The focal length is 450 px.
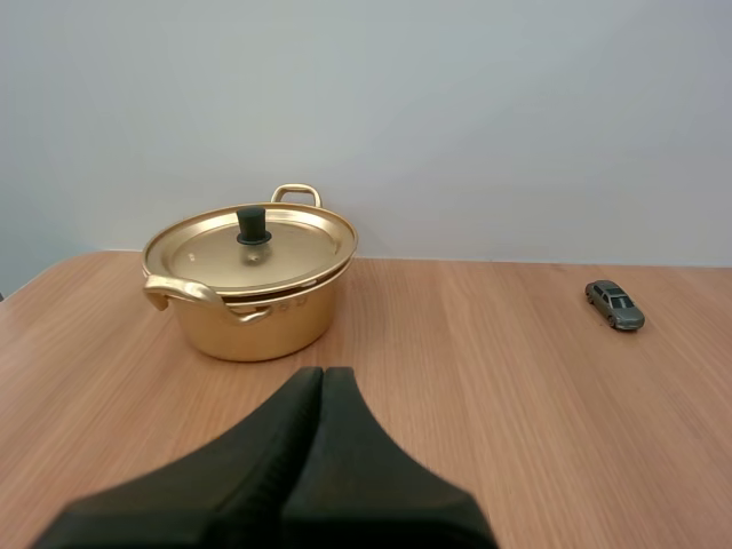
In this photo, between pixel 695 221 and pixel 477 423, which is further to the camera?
pixel 695 221

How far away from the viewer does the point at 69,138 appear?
1.462 feet

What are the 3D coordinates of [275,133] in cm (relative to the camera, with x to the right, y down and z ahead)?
(-9.8, -13.9, 44.0)

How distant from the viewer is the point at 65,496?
9.65 inches

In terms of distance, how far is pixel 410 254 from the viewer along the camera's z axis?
505 mm

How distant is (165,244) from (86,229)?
21.2cm

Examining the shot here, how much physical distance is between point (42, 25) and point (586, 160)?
0.523 meters

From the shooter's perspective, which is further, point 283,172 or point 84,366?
point 283,172

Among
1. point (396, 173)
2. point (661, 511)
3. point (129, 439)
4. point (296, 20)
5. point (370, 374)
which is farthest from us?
point (396, 173)

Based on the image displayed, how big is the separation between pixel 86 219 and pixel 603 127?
21.79 inches

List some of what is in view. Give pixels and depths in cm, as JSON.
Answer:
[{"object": "gold pot", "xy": [254, 292], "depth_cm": 29.4}, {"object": "small grey toy car", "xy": [614, 304], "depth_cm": 39.7}]

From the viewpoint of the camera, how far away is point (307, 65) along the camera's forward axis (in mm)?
407

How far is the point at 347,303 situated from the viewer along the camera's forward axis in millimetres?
422

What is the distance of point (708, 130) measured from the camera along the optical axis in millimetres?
428

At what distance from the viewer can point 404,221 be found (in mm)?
485

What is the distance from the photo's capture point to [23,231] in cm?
50.1

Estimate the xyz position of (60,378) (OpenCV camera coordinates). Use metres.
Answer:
(-0.234, 0.078, 0.328)

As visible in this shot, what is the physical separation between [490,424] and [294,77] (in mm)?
342
